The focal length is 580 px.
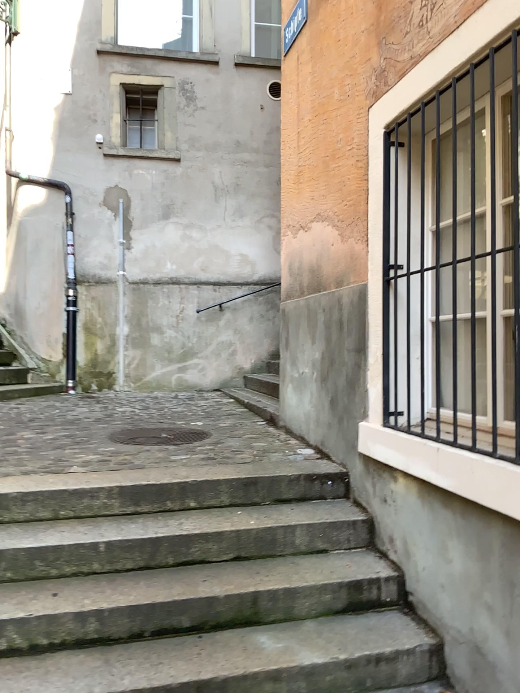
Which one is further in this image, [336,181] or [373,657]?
[336,181]

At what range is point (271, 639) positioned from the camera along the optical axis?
7.46 ft

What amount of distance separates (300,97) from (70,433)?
110 inches

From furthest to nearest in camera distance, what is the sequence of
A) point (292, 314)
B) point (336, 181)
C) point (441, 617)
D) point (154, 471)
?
point (292, 314)
point (336, 181)
point (154, 471)
point (441, 617)

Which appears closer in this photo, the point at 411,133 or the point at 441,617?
the point at 441,617

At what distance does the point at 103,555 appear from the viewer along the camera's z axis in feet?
8.36

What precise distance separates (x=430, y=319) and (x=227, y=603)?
4.79 feet

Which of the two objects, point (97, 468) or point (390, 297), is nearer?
point (390, 297)

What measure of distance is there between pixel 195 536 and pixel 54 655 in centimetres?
75

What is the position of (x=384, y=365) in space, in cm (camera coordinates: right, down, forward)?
(60, 10, 281)

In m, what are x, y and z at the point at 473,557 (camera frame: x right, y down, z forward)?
(0.75, 0.75, 2.04)

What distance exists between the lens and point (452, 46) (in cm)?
218

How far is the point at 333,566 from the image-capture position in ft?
8.57

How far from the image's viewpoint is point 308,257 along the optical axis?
3.73m

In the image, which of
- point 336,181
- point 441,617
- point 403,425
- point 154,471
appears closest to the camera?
point 441,617

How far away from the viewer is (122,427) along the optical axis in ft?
13.7

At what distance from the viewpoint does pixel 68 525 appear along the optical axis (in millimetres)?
2678

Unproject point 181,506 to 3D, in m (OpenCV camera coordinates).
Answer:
(-0.40, 0.82, 2.91)

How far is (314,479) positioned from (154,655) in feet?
4.20

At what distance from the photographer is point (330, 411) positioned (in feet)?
10.9

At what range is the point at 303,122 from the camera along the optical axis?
12.7 ft

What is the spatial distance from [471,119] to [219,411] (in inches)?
125

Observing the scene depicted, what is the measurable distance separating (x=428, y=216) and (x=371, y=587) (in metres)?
1.72
